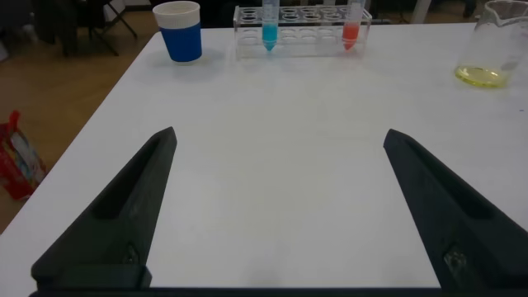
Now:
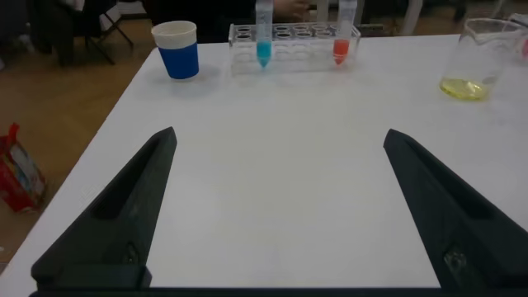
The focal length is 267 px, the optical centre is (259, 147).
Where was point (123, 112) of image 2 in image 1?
[122, 94]
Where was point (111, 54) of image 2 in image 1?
[115, 45]
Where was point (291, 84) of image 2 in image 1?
[298, 69]
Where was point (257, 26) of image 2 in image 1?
[264, 8]
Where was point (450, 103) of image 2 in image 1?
[465, 90]
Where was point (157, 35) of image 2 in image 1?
[158, 15]
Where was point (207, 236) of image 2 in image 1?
[206, 220]
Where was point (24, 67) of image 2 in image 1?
[27, 56]
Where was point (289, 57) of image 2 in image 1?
[296, 42]
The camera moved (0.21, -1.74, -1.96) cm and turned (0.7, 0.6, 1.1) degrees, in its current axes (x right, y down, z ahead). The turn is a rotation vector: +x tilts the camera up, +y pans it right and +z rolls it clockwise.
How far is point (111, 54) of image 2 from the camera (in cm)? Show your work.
Same point in image 1: (115, 45)
Lens distortion: small
With the camera's turn undone = (115, 45) rotated by (-0.7, -0.6, -1.1) degrees = (110, 51)
Disparity in y = 51 − 54 = -3 px, too small to triangulate
Estimated depth ≈ 234.9 cm
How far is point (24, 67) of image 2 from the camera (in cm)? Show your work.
Same point in image 1: (27, 56)
Lens distortion: small
With the camera's turn undone = (27, 56) rotated by (-0.7, -0.6, -1.1) degrees = (21, 63)
Disparity in y = 63 − 67 = -4 px, too small to triangulate
Estimated depth ≈ 219.3 cm
